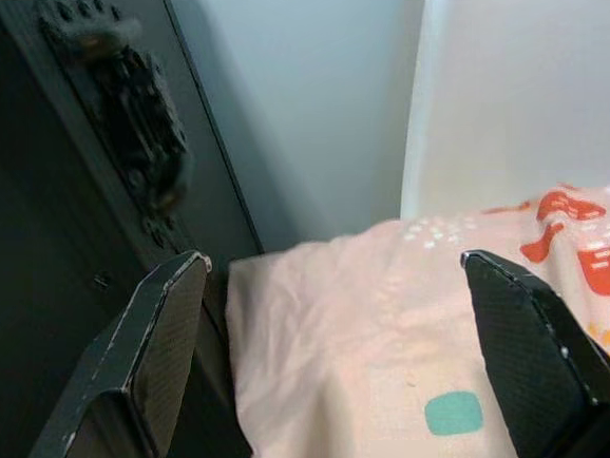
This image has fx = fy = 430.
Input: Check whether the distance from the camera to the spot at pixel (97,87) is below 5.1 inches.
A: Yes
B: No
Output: B
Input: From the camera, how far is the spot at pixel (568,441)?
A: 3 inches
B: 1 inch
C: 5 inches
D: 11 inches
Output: A
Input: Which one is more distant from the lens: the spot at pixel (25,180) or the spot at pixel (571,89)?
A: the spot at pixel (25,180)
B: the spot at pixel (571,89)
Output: B
